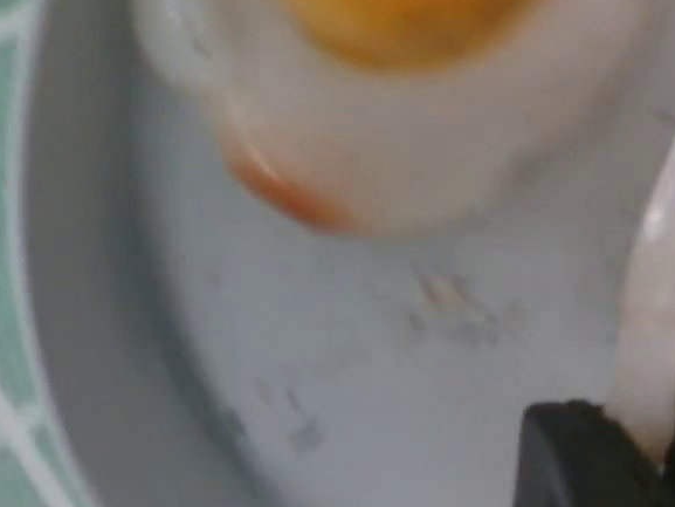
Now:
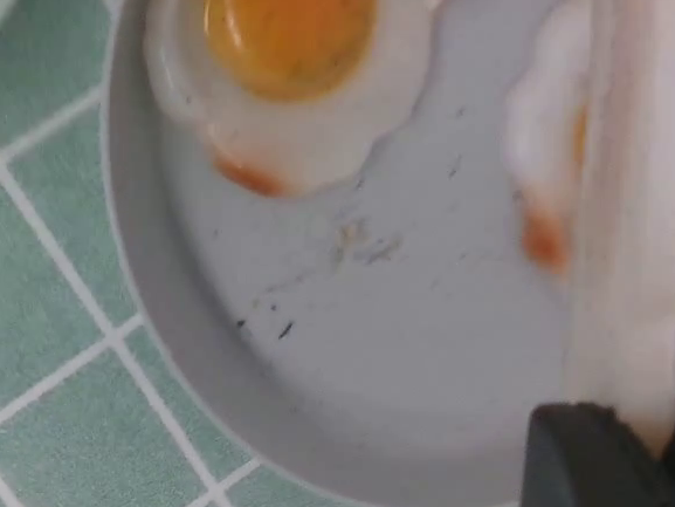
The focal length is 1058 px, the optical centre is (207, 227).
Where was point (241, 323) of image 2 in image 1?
[233, 421]
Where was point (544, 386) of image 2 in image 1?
out of view
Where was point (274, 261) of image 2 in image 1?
[305, 332]
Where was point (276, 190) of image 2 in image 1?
[331, 219]
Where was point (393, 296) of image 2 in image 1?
[486, 398]
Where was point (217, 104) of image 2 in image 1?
[252, 63]
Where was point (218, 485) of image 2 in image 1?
out of view
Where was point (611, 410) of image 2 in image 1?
on the gripper
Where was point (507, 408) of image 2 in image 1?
out of view
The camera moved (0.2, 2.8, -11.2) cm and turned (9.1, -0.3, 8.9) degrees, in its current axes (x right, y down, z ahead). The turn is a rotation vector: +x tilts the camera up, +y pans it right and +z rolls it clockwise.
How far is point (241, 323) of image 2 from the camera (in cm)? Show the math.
In image 1: (233, 421)
Lens distortion: small
With the camera's turn undone = (233, 421) rotated by (-9.1, 0.3, -8.9) degrees = (284, 594)
Shift in y = 594 − 323 = 271 px
Pixels from centre = 594 − 227 = 367 px
Depth = (focal length × move down − pixels from centre × move ahead) / shift = (1058 × 2.8 − 367 × (-11.2)) / 271 = (2962.4 − (-4110.4)) / 271 = 7072.8 / 271 = 26.1 cm
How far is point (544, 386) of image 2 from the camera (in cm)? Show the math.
In image 1: out of view, so can't triangulate
Depth ≈ 29.1 cm
